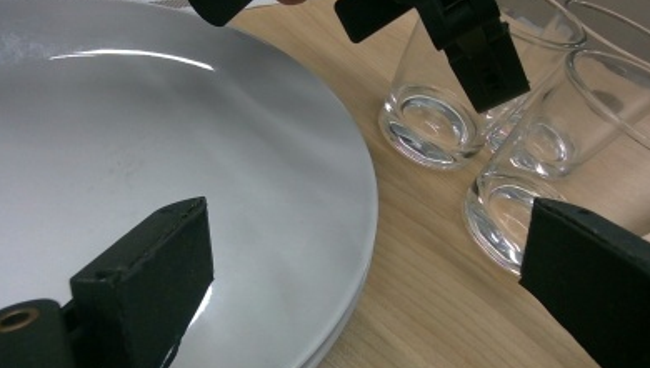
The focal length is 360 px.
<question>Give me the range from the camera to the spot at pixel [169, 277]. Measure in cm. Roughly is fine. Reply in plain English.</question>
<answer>Maybe 7 centimeters.</answer>
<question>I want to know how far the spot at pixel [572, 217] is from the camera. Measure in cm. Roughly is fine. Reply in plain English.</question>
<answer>Depth: 8 centimeters.</answer>
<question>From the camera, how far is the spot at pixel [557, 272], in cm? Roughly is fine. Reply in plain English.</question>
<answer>Looks like 8 centimeters.</answer>
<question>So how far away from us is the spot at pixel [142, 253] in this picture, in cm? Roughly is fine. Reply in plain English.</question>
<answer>It's about 6 centimeters away.</answer>
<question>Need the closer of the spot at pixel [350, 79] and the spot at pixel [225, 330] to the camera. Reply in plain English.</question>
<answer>Closer: the spot at pixel [225, 330]</answer>
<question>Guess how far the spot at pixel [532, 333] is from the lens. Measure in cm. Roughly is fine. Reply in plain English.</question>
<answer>It's roughly 15 centimeters from the lens.</answer>
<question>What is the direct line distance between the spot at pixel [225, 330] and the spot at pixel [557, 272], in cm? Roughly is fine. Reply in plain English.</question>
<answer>My estimate is 10 centimeters.</answer>
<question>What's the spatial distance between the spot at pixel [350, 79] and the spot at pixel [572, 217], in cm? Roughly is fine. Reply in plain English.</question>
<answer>They're about 19 centimeters apart.</answer>
